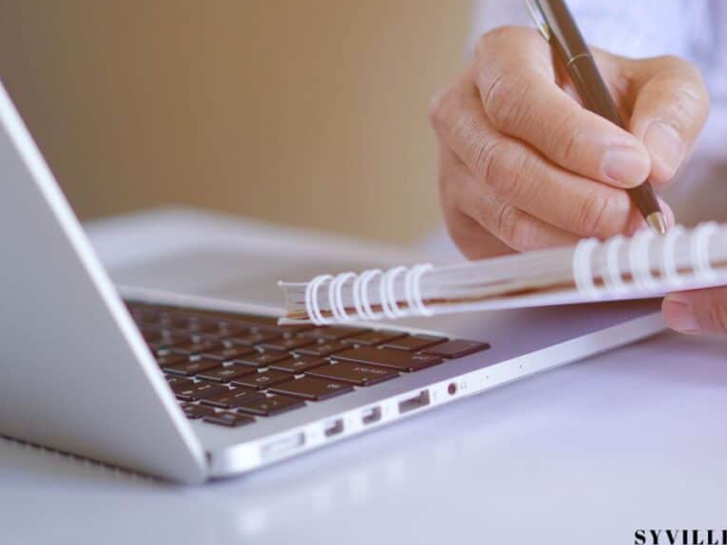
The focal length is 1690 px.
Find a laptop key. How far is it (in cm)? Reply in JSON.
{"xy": [387, 358], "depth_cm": 62.9}
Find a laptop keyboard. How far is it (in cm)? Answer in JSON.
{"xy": [276, 359], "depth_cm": 63.9}
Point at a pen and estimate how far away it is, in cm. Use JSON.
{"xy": [574, 57], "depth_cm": 68.5}
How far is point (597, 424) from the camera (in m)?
0.606
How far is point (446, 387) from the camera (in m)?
0.591
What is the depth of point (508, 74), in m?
0.668
